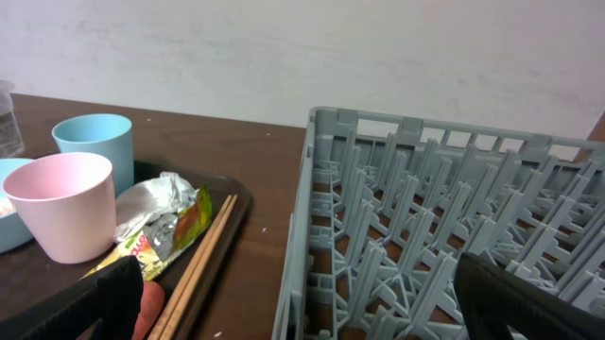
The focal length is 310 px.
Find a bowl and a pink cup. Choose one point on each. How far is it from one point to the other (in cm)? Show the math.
Bowl: at (15, 234), depth ≈ 27.2 cm
Pink cup: at (60, 188), depth ≈ 28.9 cm
Gap in the image plane ≈ 4.8 cm
Depth gap = 28.9 − 27.2 = 1.7 cm
Distance = √(gap in the image plane² + depth gap²) = √(4.8² + 1.7²) = 5.1 cm
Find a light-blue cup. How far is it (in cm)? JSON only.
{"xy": [108, 144], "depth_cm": 32.4}
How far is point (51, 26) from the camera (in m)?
0.55
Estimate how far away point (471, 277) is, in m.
0.08
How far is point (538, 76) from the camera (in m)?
0.54
